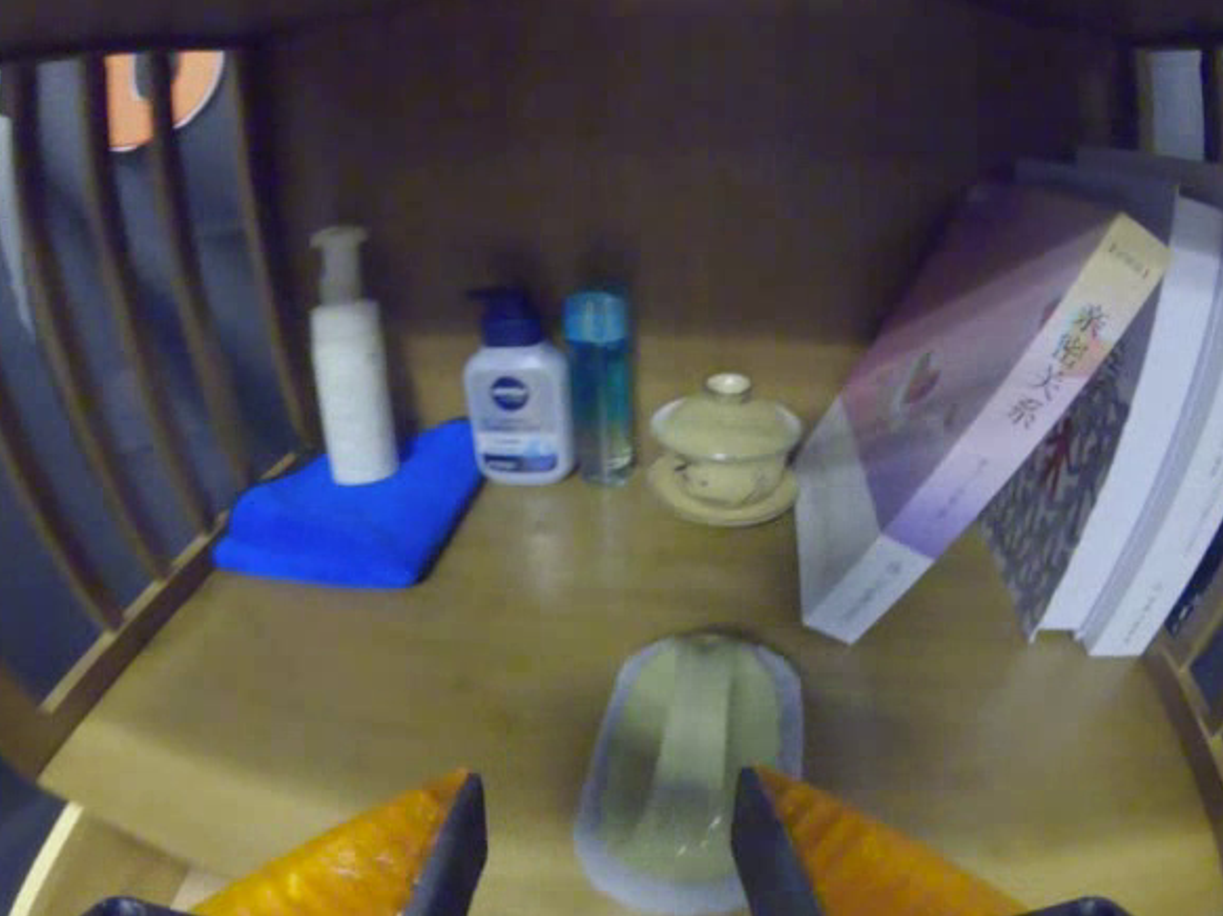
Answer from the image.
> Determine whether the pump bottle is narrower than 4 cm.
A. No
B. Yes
A
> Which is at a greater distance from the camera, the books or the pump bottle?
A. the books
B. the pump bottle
B
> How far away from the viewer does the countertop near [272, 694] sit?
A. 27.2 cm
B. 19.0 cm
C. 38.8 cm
A
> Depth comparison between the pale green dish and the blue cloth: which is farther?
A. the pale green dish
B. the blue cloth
B
